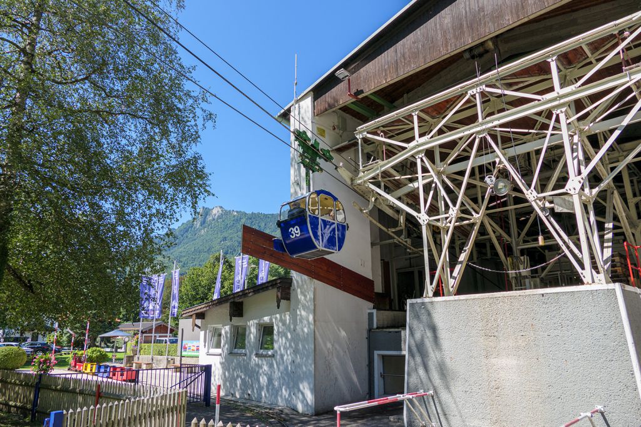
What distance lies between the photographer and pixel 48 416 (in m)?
10.3

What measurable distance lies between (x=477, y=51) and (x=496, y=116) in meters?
3.46

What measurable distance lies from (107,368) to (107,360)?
36.7 ft

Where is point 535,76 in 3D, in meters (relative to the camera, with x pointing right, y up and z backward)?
(5.51, 3.51, -10.58)

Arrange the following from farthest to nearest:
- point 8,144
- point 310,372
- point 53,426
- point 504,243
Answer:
point 504,243, point 310,372, point 8,144, point 53,426

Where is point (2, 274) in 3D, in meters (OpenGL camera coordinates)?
(-7.36, -1.41, -9.54)

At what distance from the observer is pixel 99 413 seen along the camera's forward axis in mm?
6523

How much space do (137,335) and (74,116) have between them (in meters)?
49.8

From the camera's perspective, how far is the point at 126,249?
10.9 m

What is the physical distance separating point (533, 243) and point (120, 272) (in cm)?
1200

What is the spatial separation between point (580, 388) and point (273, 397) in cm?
950

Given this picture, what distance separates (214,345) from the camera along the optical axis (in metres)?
17.4

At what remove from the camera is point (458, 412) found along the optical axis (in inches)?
309

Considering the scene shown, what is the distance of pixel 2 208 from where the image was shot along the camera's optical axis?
9.30m

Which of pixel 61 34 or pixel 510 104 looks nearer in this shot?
pixel 61 34

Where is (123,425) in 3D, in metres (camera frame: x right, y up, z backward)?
(-3.24, -3.49, -6.80)

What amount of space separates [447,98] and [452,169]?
1.95 meters

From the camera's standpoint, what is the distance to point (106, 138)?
10.7 metres

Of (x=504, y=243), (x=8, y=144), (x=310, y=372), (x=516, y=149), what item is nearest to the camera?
(x=8, y=144)

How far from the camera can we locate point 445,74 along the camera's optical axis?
13375 millimetres

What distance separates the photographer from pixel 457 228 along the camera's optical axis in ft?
55.9

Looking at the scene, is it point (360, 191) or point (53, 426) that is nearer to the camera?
point (53, 426)
